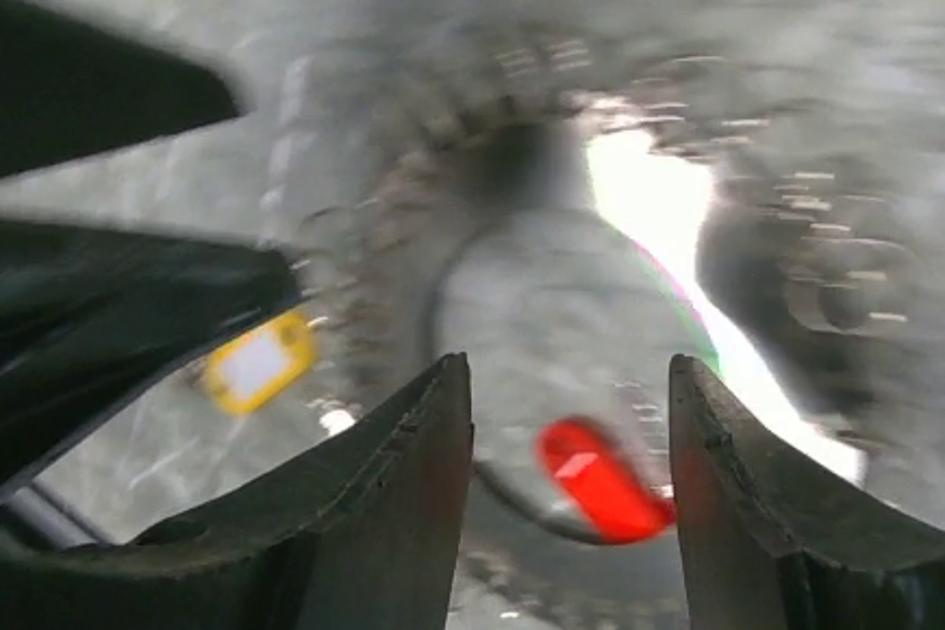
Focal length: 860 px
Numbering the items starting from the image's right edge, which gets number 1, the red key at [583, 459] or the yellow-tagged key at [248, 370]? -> the red key
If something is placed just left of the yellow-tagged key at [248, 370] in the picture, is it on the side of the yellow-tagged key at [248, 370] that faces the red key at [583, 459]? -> no
